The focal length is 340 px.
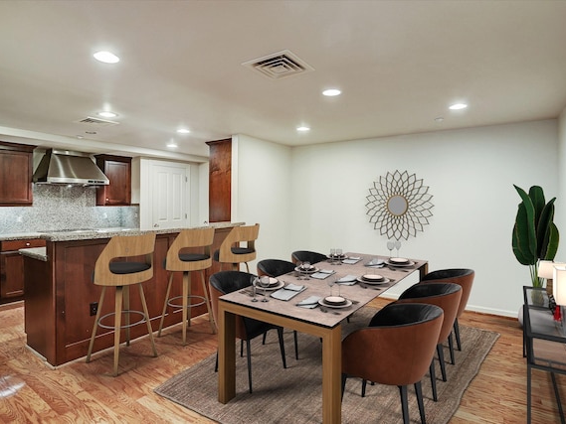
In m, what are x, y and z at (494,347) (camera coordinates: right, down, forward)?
(2.09, 1.34, 3.46)

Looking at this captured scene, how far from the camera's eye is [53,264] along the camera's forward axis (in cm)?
281

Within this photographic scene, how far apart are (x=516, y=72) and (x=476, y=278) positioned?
9.24 feet

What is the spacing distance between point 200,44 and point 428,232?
4045 millimetres

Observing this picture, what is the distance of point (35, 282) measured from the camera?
10.1ft

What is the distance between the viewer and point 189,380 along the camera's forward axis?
265 cm

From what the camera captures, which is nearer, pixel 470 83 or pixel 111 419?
pixel 111 419

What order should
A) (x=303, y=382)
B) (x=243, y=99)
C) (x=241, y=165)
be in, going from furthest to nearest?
1. (x=241, y=165)
2. (x=243, y=99)
3. (x=303, y=382)

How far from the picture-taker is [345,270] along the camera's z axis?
10.8 ft

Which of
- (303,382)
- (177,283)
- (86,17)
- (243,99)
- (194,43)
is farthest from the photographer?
(177,283)

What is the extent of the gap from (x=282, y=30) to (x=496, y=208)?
3.82 metres

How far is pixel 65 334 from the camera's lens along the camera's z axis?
2906 mm

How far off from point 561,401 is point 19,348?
4.61m

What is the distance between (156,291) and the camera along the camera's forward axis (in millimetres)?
3649

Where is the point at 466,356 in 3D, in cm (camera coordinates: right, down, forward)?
(167, 133, 319)

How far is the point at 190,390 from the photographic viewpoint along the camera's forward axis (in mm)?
2508

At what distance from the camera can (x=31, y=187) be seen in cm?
506

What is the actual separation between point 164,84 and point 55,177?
3.36 metres

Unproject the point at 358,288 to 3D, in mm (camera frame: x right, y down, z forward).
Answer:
(580, 591, 2653)

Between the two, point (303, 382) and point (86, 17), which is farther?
point (303, 382)

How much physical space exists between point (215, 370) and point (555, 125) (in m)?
4.56

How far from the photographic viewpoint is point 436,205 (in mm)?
4843

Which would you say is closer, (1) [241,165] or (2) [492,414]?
(2) [492,414]
